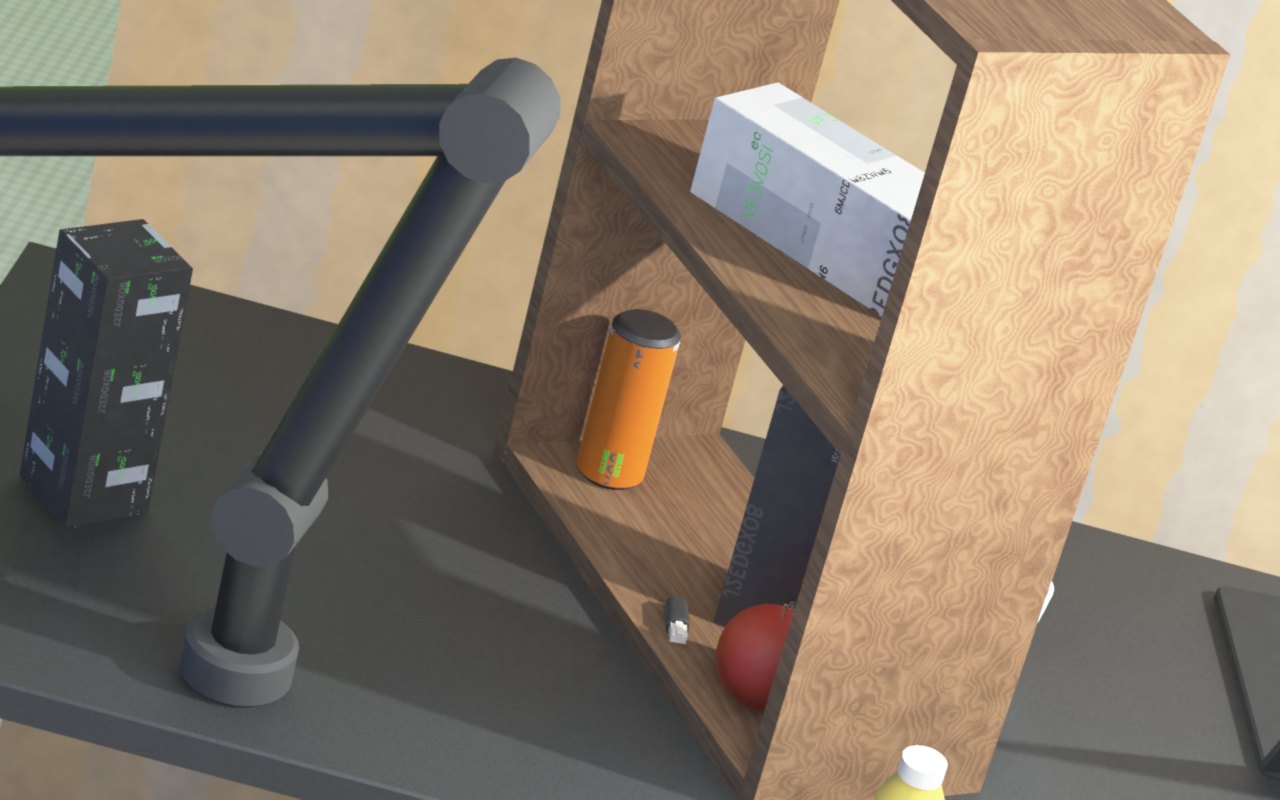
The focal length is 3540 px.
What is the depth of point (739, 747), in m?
2.443
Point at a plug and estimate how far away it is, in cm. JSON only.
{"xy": [676, 619], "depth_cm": 253.7}
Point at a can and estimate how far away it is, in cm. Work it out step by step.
Position in the image: (628, 399)
Endpoints: (604, 487), (651, 311)
Size in pixels = sqrt((651 - 604)^2 + (487 - 311)^2) = 182 px
True size: about 14.0 cm
Depth = focal length * true size / size in pixels = 3540 * 14.0 / 182 = 272.3 cm
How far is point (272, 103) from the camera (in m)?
2.192
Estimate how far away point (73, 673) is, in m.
2.373
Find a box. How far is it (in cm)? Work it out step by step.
Position in the image: (809, 188)
Endpoints: (774, 246), (848, 126)
Size in pixels = sqrt((848 - 774)^2 + (246 - 126)^2) = 141 px
True size: about 9.9 cm
Depth = focal length * true size / size in pixels = 3540 * 9.9 / 141 = 248.6 cm
